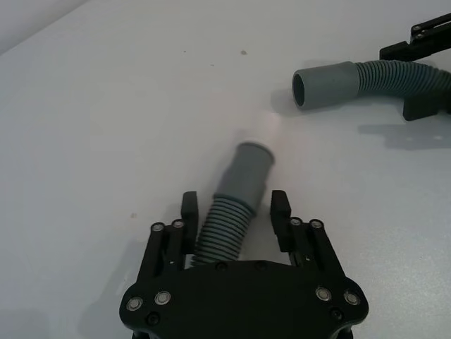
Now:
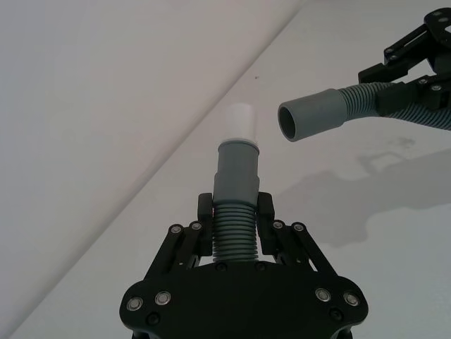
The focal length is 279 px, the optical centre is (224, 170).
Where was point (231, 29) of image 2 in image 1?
out of view
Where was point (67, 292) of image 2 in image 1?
out of view
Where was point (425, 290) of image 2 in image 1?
[433, 186]
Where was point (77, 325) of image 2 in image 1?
out of view
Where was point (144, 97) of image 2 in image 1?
out of view
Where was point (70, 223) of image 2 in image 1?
out of view
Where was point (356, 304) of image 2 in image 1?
on the gripper
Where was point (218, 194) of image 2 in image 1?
moved
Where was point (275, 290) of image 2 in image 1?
on the gripper
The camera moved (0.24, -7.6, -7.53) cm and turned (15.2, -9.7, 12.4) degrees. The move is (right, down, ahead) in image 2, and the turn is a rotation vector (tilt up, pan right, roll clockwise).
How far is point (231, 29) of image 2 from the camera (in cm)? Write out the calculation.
Same point in image 1: out of view, so can't triangulate
Estimated depth ~ 46.8 cm
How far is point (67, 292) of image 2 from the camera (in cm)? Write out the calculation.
Same point in image 1: out of view, so can't triangulate
Estimated depth ~ 27.3 cm
